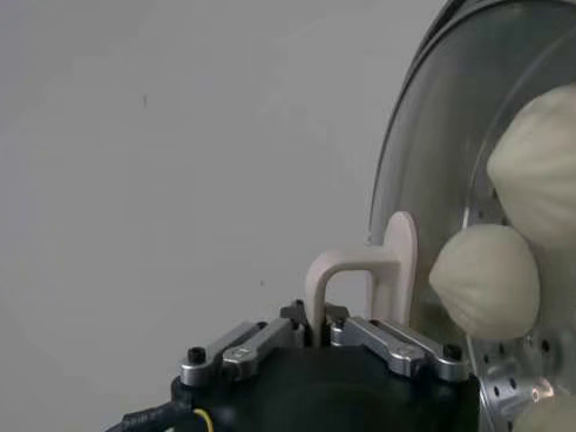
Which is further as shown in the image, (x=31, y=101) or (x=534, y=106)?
(x=31, y=101)

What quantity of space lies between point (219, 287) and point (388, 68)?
0.335 metres

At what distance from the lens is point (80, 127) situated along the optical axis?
0.465 m

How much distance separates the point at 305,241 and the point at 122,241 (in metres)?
0.228

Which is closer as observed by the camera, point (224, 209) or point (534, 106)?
point (534, 106)

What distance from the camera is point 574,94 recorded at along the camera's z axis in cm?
16.2

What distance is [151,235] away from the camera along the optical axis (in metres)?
0.479

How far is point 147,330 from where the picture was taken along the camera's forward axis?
0.488 m

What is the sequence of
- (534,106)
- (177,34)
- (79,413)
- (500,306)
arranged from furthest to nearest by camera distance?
(79,413), (177,34), (500,306), (534,106)

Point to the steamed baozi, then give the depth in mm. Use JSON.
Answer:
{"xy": [485, 282], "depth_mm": 230}

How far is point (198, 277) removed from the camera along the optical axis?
48.5 cm

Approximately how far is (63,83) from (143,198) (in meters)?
0.162

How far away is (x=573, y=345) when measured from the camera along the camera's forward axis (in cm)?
19.9

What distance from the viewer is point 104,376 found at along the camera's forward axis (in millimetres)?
492

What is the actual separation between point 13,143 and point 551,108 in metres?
0.539

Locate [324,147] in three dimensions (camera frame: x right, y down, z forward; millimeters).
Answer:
(44, -83, 474)

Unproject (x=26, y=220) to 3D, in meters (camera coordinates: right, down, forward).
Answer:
(-0.326, 0.005, 0.479)

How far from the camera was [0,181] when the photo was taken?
0.472m
